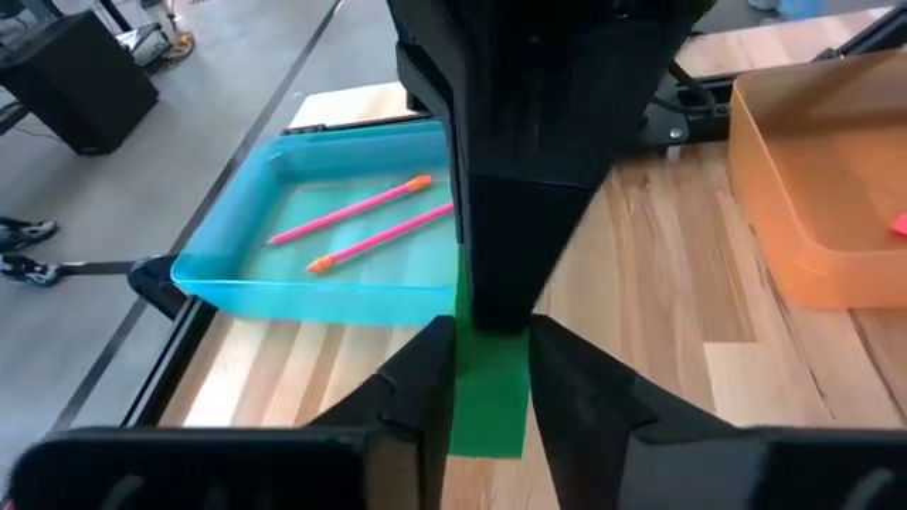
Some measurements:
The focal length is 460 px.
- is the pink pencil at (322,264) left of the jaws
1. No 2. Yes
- 2
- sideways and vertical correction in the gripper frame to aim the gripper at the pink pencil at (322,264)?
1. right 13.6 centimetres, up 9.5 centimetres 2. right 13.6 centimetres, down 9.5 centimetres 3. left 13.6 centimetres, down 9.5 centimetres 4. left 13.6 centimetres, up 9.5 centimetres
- 3
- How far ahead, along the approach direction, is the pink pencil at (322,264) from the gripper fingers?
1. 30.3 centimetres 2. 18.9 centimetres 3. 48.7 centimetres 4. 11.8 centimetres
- 1
